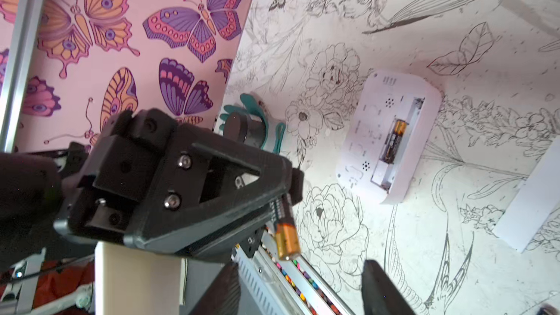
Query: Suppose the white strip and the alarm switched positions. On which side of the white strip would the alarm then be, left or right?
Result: right
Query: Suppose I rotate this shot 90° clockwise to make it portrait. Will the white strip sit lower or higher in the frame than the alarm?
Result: lower
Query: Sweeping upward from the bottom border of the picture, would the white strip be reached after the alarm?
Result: no
